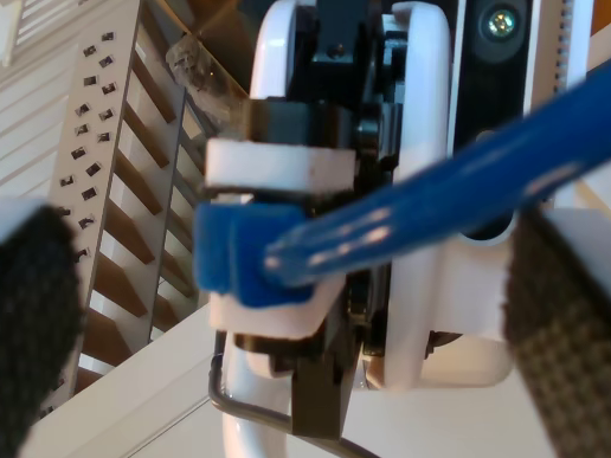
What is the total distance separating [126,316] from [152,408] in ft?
9.565

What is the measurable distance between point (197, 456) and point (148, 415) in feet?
0.475

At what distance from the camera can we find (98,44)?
4231mm

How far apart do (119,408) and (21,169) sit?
308.9 cm

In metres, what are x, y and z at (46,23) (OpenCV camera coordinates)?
(-1.531, -1.221, 4.299)

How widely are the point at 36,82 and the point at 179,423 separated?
3.447 meters

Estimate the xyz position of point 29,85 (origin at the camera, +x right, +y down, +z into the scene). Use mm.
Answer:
(-1704, -885, 4485)

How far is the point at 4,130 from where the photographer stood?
4.451 meters

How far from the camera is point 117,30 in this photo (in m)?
4.227

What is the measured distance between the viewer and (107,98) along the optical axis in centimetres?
419.9

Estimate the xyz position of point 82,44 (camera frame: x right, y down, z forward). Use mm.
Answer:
(-1304, -1081, 4240)

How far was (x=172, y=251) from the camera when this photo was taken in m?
5.226

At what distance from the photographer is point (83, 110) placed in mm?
4210

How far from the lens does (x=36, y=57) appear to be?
14.522 ft

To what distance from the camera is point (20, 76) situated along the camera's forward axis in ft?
14.701

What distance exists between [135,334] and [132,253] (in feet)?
1.673

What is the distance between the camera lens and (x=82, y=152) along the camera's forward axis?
4.199 metres
